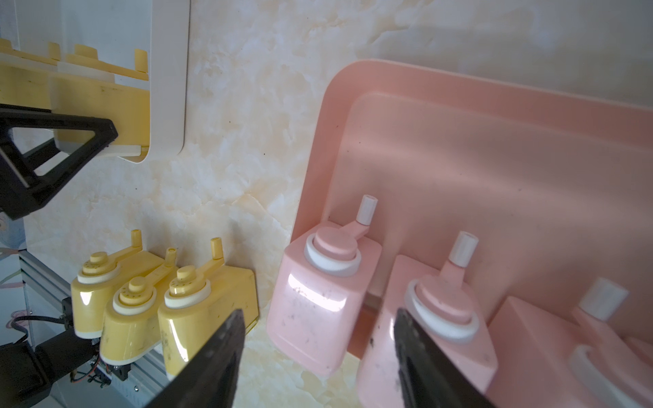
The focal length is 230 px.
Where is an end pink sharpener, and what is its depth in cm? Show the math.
Pixel: (330, 261)
Opposite edges: (281, 263), (365, 293)
Size in the image = sqrt((365 - 281)**2 + (293 - 263)**2) = 89 px
Physical size ~ 5.1 cm
Distance = focal length * physical size / size in the image = 230 * 5.1 / 89 = 13.2 cm
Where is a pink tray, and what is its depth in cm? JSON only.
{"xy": [524, 166], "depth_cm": 14.4}
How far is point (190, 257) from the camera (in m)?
0.289
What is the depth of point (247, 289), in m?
0.238
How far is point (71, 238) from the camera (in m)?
0.410
